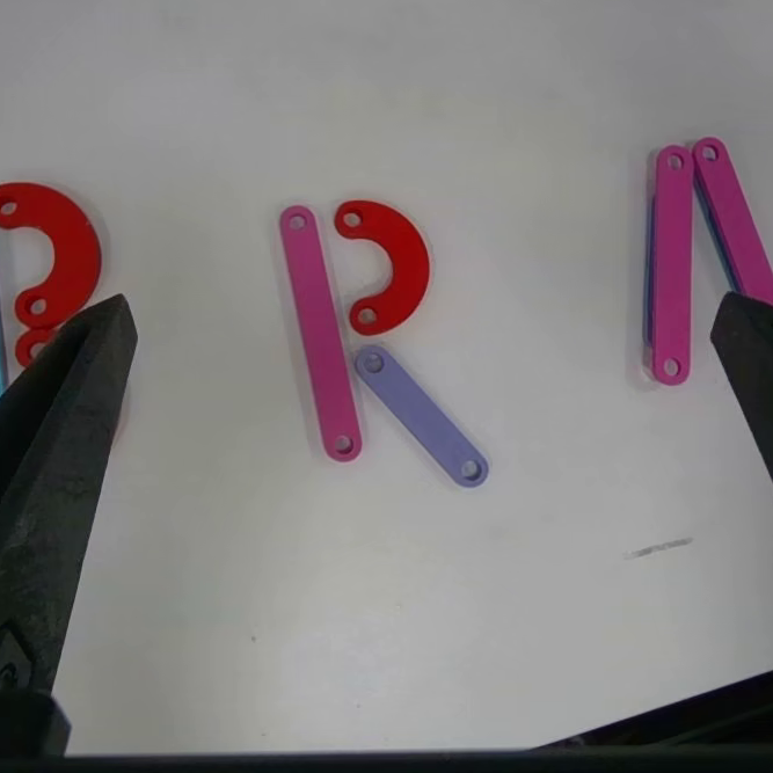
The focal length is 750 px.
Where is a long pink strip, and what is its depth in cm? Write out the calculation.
Position in the image: (672, 166)
Edges: (670, 384), (672, 145)
Span in pixels = sqrt((672 - 670)**2 + (384 - 145)**2) = 239 px
Physical span ~ 13.1 cm
Depth = focal length * physical span / span in pixels = 750 * 13.1 / 239 = 41.1 cm
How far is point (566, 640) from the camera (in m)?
0.366
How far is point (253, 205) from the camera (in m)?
0.379
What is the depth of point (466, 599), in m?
0.363
